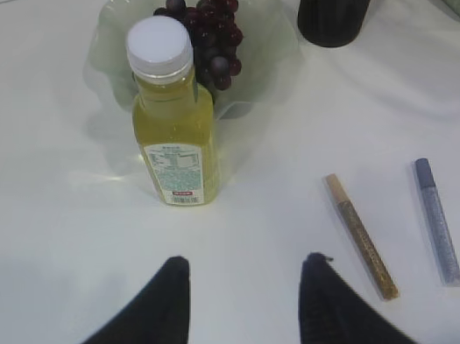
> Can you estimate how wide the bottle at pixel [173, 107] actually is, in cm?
6.0 cm
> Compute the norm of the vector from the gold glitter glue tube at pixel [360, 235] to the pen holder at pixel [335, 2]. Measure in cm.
25.2 cm
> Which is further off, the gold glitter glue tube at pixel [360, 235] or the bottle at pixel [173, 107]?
the gold glitter glue tube
